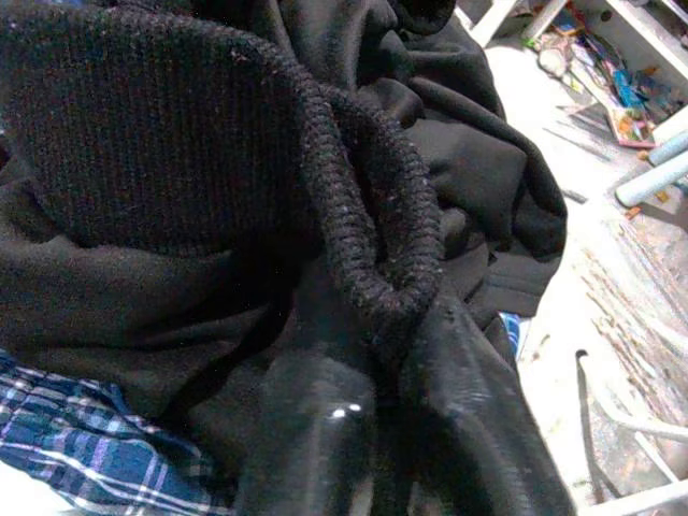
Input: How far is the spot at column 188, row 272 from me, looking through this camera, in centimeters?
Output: Around 8.8 cm.
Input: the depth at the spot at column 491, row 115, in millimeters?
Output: Around 177 mm.
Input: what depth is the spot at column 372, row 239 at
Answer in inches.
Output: Around 2.5 in.
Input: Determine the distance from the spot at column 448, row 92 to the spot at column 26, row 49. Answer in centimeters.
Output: Around 14.9 cm.
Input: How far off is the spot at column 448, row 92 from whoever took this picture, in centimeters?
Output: Around 17.8 cm.
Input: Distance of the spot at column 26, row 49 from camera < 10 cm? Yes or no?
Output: Yes.
